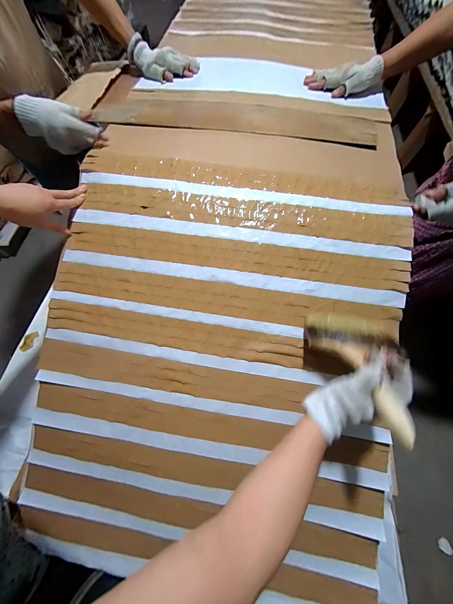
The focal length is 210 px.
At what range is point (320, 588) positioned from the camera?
378 millimetres

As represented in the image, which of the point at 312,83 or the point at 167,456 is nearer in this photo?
the point at 167,456

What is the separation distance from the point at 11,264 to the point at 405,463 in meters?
2.668

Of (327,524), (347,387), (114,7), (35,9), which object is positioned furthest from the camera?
(35,9)

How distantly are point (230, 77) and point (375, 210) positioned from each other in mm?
583

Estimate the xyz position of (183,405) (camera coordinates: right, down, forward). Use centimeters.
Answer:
(-8.3, 20.2, 40.0)

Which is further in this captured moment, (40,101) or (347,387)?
(40,101)

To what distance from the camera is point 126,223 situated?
42.9cm

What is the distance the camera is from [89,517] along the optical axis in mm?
407

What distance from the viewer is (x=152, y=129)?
1.633 feet

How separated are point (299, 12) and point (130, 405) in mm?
1383

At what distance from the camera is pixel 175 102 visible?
0.525 m

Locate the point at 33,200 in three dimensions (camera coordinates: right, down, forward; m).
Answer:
(-0.336, -0.178, 0.358)

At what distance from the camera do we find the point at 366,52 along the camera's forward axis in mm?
688

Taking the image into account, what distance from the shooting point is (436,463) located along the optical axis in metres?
1.084

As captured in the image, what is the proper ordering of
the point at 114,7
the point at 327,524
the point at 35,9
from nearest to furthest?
the point at 327,524 → the point at 114,7 → the point at 35,9

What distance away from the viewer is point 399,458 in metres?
1.189

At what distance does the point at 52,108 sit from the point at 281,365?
694mm

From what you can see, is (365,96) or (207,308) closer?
(207,308)

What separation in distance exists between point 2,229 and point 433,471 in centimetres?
271.7

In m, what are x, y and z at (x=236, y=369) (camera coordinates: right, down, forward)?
(0.019, 0.132, 0.400)

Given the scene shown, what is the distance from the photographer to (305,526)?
0.389m

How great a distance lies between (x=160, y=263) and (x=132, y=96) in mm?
495
